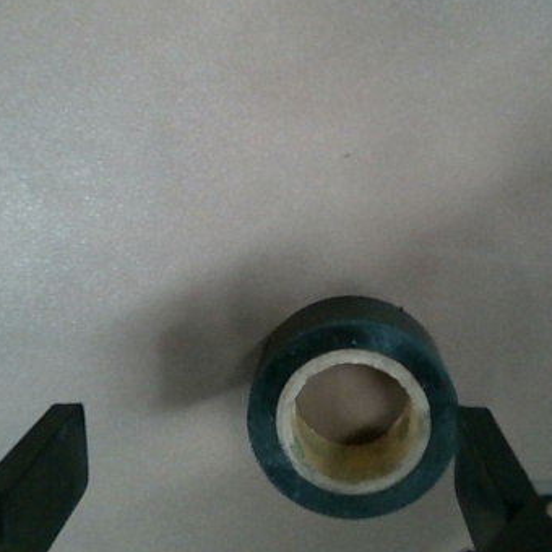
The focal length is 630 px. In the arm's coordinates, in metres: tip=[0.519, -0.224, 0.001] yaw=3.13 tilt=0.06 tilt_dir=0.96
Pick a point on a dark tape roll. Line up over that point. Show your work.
Dark tape roll: at (351, 406)
Spot straight below the gripper: (270, 447)
Offset right in the image ≈ 0.021 m
Offset up in the image ≈ 0.009 m
Image right, in the arm's axes = (cos(yaw), sin(yaw)) = (cos(3.13), sin(3.13)) = (-1.000, 0.012)
Image up, in the arm's axes = (-sin(yaw), cos(yaw)) = (-0.012, -1.000)
Move = offset right * image right + offset up * image up = 0.021 * (-1.000, 0.012) + 0.009 * (-0.012, -1.000) = (-0.021, -0.009) m
Goal = tip + move = (0.519, -0.224) + (-0.021, -0.009) = (0.498, -0.233) m
Distance to move = sqrt((-0.021)^2 + (-0.009)^2) = 0.023 m
Lined up already (within 0.02 m)? 0.023 >= 0.02, so no
